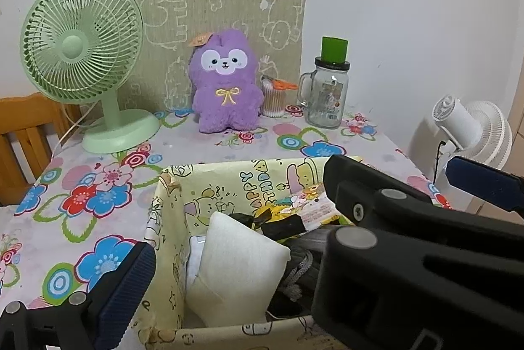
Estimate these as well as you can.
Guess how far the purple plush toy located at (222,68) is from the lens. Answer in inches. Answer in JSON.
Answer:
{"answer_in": 18.2}
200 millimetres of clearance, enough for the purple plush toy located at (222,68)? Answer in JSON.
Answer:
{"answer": true}
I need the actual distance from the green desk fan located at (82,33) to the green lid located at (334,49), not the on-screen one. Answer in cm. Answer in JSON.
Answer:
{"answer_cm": 43.2}
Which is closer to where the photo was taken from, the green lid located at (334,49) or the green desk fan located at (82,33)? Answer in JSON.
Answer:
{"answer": "green desk fan"}
